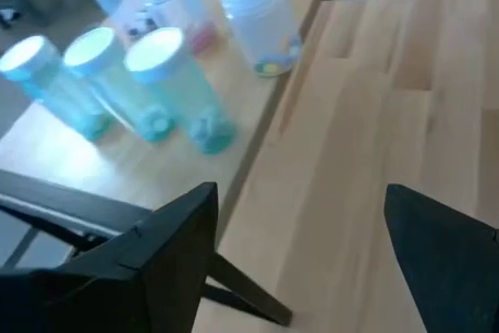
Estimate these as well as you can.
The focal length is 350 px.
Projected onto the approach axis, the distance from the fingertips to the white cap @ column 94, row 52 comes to 6.3 centimetres.
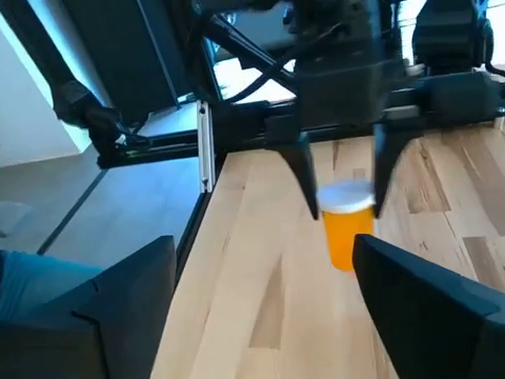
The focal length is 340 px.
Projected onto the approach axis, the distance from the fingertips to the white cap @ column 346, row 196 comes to 14.1 centimetres.
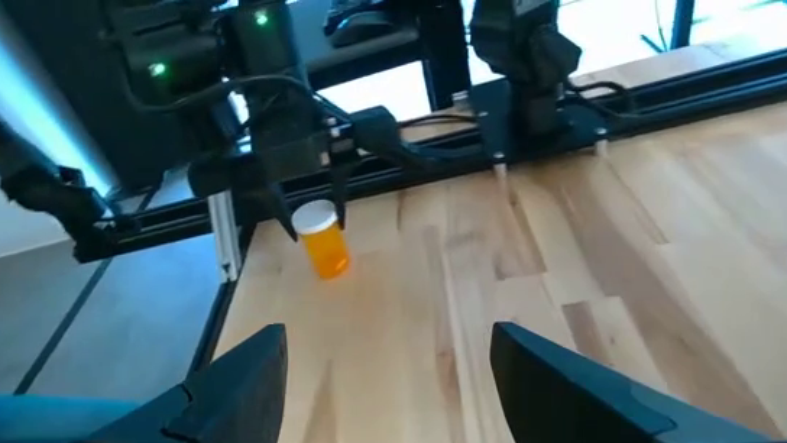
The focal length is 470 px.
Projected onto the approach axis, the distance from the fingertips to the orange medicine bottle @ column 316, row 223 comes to 32.7 centimetres.
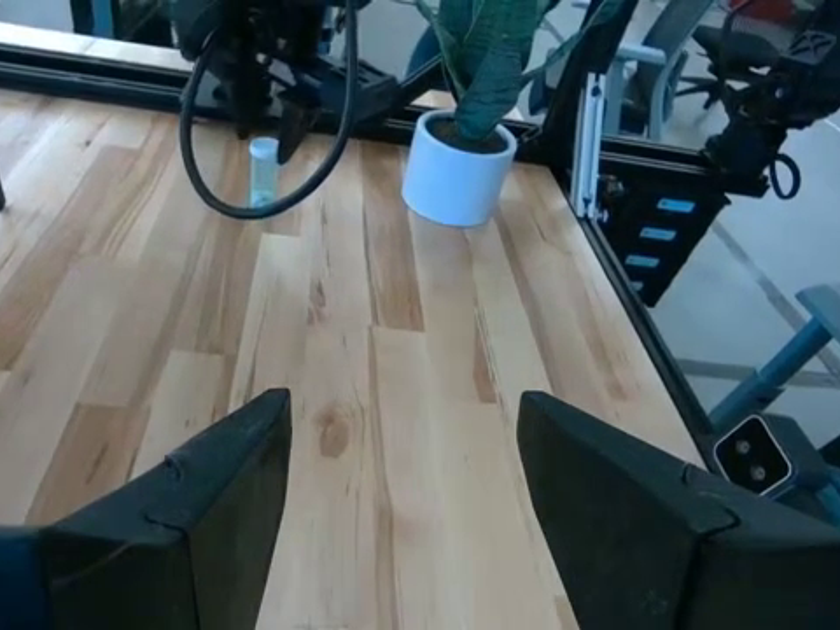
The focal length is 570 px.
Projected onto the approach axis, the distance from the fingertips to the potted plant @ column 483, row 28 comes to 39.7 centimetres.
